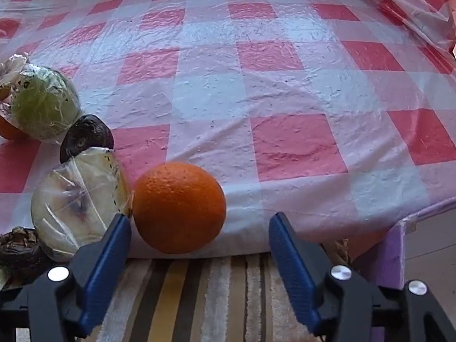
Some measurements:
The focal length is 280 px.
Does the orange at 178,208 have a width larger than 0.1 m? No.
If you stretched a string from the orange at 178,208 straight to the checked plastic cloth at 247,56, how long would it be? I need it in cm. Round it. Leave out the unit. 18
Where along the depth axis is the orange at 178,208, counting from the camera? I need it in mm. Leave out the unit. 119
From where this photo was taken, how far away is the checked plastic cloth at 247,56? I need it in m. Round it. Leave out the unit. 0.25
